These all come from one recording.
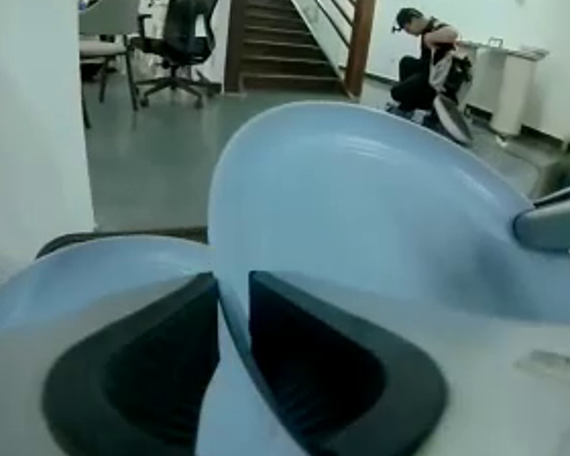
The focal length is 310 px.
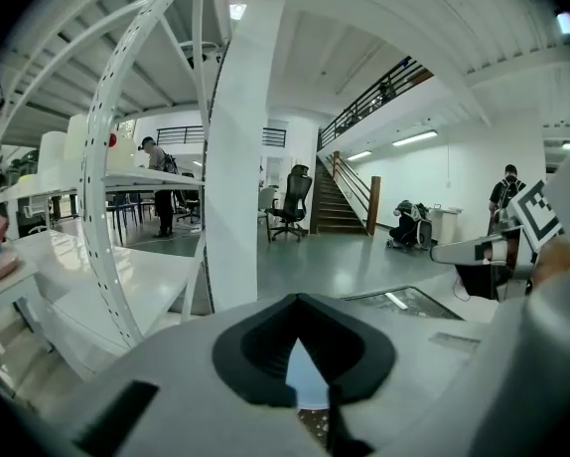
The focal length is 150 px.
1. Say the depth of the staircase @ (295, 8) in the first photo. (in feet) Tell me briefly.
11.0 ft from the camera.
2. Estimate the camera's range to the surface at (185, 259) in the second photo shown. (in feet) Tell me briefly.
The depth is 2.4 ft.
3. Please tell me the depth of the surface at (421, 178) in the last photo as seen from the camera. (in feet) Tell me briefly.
The camera is 8.7 ft from the surface at (421, 178) in the last photo.
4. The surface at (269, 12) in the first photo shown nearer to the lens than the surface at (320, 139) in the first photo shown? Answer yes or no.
no
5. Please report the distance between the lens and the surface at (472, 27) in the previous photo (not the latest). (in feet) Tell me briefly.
The camera is 9.0 ft from the surface at (472, 27) in the previous photo (not the latest).
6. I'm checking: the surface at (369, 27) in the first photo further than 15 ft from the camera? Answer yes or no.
no
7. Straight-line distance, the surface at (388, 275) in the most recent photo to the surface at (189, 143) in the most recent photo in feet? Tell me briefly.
About 25.7 ft, straight-line.
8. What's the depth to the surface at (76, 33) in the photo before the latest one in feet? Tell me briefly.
The depth is 1.6 ft.
